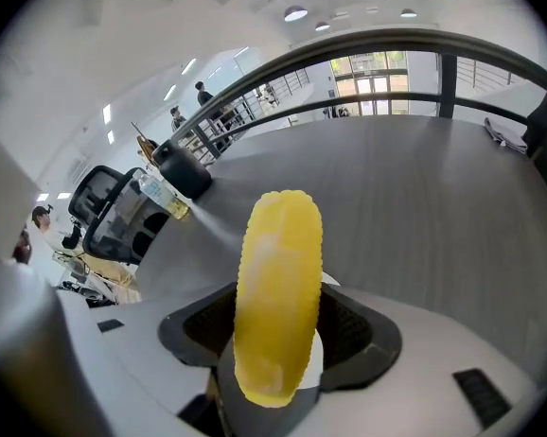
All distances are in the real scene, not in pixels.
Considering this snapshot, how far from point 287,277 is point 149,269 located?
550 mm

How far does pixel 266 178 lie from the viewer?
1.189ft

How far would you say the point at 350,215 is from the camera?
0.21 metres

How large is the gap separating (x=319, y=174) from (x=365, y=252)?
0.606 feet

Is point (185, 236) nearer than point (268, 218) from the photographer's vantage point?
No

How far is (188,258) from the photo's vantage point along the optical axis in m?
0.32

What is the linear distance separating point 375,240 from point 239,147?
0.62 meters

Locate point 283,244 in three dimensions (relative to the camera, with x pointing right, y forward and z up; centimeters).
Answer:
(0.5, 7.4, -1.4)

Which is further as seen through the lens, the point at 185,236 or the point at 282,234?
the point at 185,236

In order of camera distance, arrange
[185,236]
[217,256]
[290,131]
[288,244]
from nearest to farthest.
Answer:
1. [288,244]
2. [217,256]
3. [185,236]
4. [290,131]

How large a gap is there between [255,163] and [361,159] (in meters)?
0.31

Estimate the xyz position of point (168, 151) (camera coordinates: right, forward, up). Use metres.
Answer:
(-0.330, 0.369, 0.209)

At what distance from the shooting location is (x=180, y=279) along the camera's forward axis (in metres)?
0.29

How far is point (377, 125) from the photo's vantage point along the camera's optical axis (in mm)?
297

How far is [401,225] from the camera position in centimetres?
16.1

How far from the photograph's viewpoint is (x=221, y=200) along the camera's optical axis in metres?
0.40

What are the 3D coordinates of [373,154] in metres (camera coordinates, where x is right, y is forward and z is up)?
(0.212, 0.252, 0.136)

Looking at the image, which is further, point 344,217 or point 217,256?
point 217,256

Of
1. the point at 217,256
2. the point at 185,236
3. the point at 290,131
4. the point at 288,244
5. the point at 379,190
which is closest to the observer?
the point at 288,244

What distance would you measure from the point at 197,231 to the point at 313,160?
0.36 m

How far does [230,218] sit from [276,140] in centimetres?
32.8

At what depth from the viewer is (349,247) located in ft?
0.60

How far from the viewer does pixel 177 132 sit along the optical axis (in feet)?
3.03
